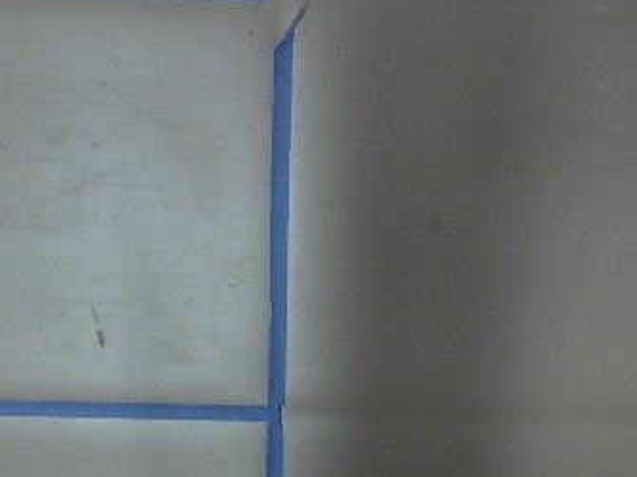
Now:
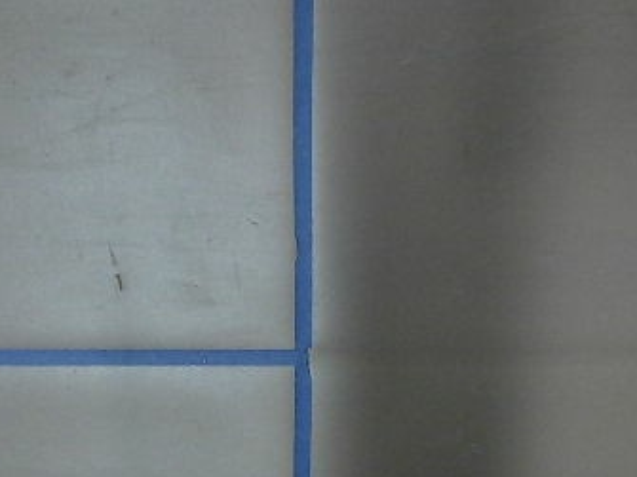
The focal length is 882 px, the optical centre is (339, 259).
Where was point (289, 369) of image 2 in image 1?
[262, 425]
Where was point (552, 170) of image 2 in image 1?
[518, 241]
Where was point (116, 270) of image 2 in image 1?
[98, 327]
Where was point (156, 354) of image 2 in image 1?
[135, 408]
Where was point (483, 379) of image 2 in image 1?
[450, 438]
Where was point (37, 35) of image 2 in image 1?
[27, 103]
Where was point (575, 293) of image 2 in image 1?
[538, 359]
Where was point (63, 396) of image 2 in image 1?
[44, 445]
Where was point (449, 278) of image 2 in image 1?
[418, 342]
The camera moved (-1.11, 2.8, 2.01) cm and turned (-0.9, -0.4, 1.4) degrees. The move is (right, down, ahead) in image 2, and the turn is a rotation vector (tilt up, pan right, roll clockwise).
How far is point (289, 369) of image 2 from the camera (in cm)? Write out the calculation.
Match in image 1: (262, 425)
Lens distortion: small
Corrected for the turn = (262, 425) rotated by (0.9, 0.4, -1.4) degrees = (272, 412)
Shift in y = 412 - 369 = 43 px
Pixels from centre = 412 - 259 = 153 px
Depth = (focal length × move down - pixels from centre × move ahead) / shift = (882 × 2.8 - 153 × 2.01) / 43 = (2469.6 - 307.53) / 43 = 2162.07 / 43 = 50.3 cm
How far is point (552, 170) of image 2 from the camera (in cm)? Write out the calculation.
Match in image 1: (518, 241)
Lens distortion: small
Corrected for the turn = (518, 241) rotated by (0.9, 0.4, -1.4) degrees = (524, 223)
Shift in y = 223 - 170 = 53 px
Pixels from centre = 223 - 259 = -36 px
Depth = (focal length × move down - pixels from centre × move ahead) / shift = (882 × 2.8 - (-36) × 2.01) / 53 = (2469.6 - (-72.36)) / 53 = 2541.96 / 53 = 48.0 cm
